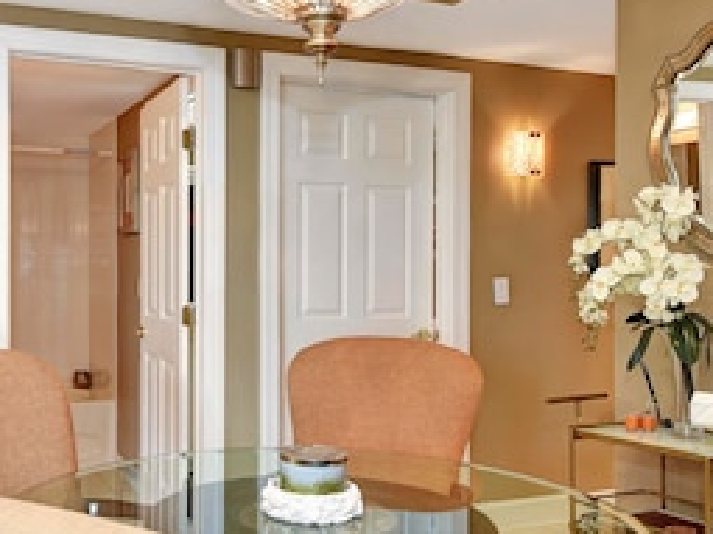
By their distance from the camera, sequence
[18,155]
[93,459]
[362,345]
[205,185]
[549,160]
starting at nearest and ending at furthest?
[362,345], [205,185], [549,160], [93,459], [18,155]

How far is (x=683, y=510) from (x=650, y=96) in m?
1.35

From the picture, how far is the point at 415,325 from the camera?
13.3 feet

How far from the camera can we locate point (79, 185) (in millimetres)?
6983

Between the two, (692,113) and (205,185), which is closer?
(692,113)

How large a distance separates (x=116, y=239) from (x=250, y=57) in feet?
8.61

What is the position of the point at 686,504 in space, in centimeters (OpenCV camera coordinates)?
(103, 76, 295)

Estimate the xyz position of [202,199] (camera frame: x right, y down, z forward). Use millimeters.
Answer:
(-640, -273, 3534)

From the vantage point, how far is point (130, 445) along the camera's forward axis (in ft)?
17.0

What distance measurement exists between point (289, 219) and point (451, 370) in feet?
4.36

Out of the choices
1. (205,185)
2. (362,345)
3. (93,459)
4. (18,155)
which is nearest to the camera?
(362,345)

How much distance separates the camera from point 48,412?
7.36 ft

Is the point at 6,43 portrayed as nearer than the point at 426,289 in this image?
Yes

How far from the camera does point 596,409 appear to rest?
451 centimetres

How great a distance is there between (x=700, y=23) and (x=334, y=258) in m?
1.63

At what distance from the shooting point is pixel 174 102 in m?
3.90

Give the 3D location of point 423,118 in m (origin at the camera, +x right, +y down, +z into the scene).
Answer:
(0.28, -0.67, 4.13)

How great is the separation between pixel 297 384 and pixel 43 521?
210 cm

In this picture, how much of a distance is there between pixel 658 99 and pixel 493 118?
1.26 meters

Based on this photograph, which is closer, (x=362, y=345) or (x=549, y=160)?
(x=362, y=345)

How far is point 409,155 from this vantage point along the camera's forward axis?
13.4 ft

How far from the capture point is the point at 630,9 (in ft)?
10.5

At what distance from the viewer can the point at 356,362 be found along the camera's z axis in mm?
2713
